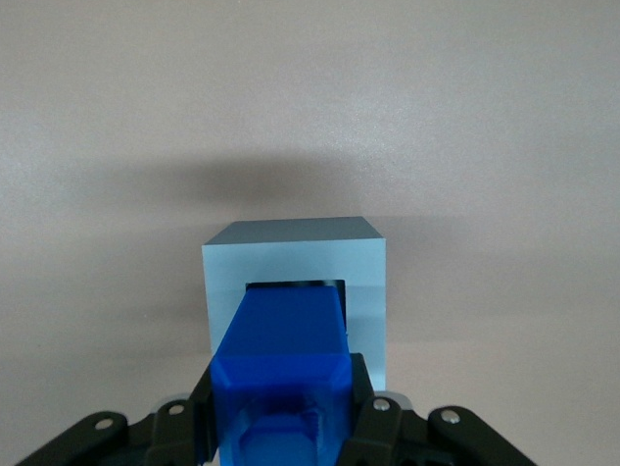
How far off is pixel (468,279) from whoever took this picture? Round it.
0.27 m.

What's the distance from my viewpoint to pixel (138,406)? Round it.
0.29 m.

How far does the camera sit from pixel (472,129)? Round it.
0.25 m.

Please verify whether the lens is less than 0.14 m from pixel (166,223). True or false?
False.

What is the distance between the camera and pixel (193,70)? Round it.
0.25 m.

